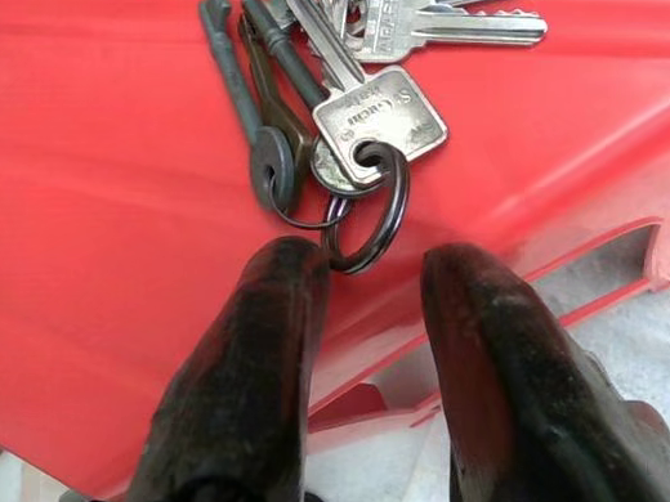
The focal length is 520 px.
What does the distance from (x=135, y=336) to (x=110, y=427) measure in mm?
27

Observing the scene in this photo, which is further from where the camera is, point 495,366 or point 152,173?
point 152,173

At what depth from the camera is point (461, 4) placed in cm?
11.4

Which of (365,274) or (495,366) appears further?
(365,274)

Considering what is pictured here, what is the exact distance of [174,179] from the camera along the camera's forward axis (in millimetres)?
139

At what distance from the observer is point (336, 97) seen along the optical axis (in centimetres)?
11.5

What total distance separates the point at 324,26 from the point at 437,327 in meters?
0.075

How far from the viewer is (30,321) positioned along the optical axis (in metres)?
0.159

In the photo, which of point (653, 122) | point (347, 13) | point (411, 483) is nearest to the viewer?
point (653, 122)

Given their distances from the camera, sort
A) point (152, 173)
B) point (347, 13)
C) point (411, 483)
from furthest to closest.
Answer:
point (411, 483) → point (152, 173) → point (347, 13)

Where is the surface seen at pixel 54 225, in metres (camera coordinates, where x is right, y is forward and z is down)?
(-0.084, 0.157, -0.008)

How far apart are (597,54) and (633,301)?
44.5cm

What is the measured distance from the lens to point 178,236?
5.35 inches

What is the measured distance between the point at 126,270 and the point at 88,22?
84mm

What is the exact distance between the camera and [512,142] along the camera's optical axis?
0.354 feet

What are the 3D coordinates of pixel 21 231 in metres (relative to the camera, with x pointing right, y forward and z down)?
(-0.098, 0.164, -0.006)

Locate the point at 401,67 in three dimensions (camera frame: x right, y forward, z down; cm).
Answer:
(1.5, 11.8, -4.3)

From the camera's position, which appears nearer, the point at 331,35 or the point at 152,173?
the point at 331,35

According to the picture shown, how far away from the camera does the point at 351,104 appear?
0.115 metres

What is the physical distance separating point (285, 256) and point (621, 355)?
47.6 cm

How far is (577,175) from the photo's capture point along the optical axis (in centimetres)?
10.4

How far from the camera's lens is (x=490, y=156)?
109mm

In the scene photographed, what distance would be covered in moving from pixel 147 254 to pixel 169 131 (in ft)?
0.111
